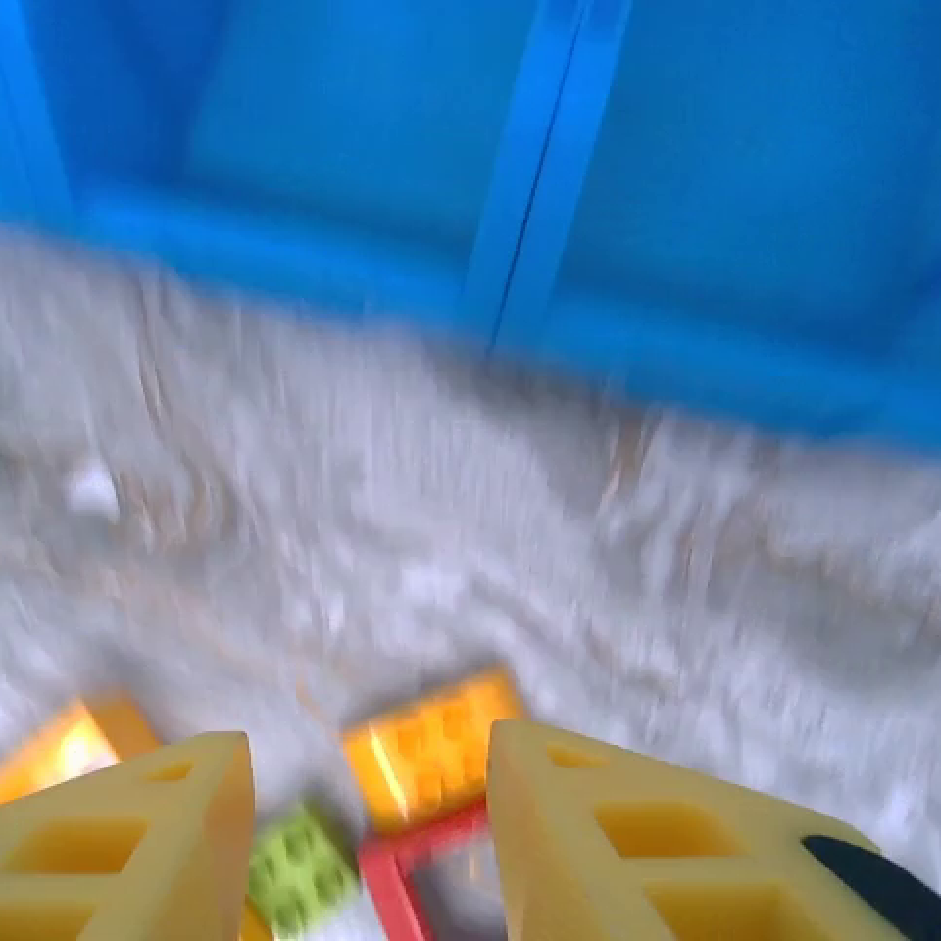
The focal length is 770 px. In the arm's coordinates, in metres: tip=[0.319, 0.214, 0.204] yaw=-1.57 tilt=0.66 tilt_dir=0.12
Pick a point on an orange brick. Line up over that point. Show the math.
Orange brick: pixel (436, 745)
Spot straight below the gripper: (418, 679)
Gap right in the image ≈ 0.006 m
Gap up in the image ≈ -0.021 m
Image right, in the arm's axes = (cos(yaw), sin(yaw)) = (cos(-1.57), sin(-1.57)) = (0.001, -1.000)
Image up, in the arm's axes = (-sin(yaw), cos(yaw)) = (1.000, 0.001)
Move = gap right × image right + gap up × image up = 0.006 × (0.001, -1.000) + (-0.021) × (1.000, 0.001) = (-0.021, -0.006) m
Target = tip + move = (0.319, 0.214) + (-0.021, -0.006) = (0.298, 0.208) m
Distance to move = √((-0.021)² + (-0.006)²) = 0.022 m
Lined up before the move (within 0.02 m)? 0.022 ≥ 0.02, so no
